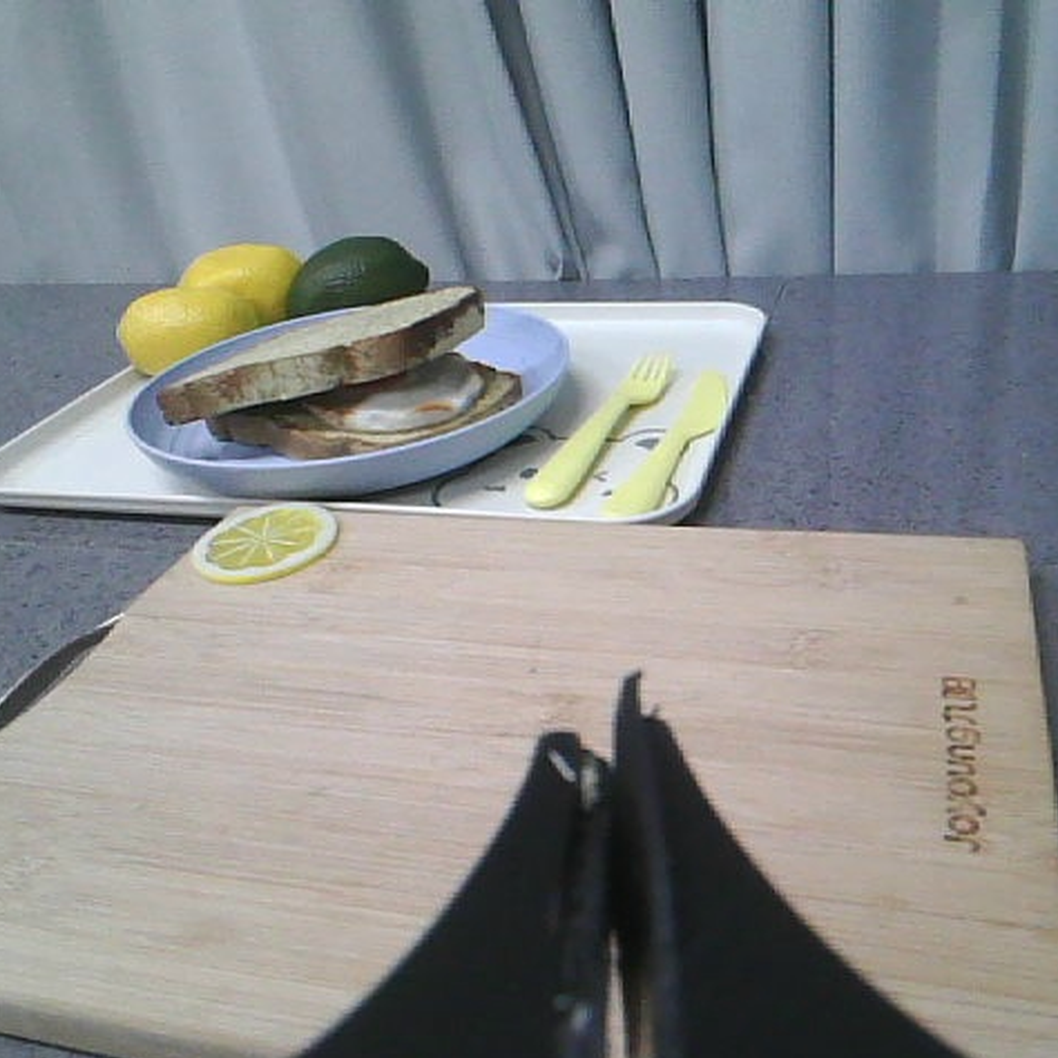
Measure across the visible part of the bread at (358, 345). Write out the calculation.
Real size ≈ 16.7 cm
Opposite edges: (156, 396), (483, 314)
Apparent size = √((483 − 156)² + (396 − 314)²) = 337 px
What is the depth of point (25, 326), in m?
0.863
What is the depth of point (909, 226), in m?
0.687
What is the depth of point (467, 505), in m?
0.490
